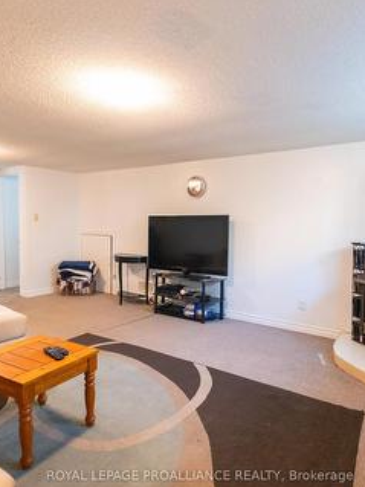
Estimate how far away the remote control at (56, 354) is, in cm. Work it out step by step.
Opposite edges: (43, 352), (69, 353)
Actual size across the line of sight ≈ 15.6 cm
Size in pixels = √((69 - 43)² + (353 - 352)²) = 26 px
Focal length ≈ 330 px
Depth = focal length · actual size / size in pixels = 330 · 15.6 / 26 = 198.0 cm
